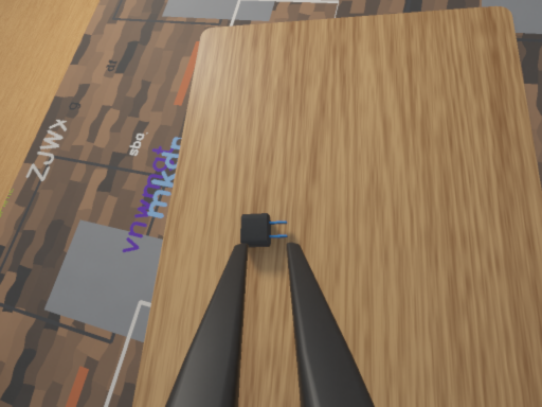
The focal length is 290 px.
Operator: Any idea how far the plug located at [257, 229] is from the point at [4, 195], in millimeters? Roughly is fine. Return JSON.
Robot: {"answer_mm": 1322}
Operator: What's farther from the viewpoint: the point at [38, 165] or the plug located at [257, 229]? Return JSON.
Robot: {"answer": "point at [38, 165]"}
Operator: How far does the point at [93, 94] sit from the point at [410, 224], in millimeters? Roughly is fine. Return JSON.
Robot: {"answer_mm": 389}
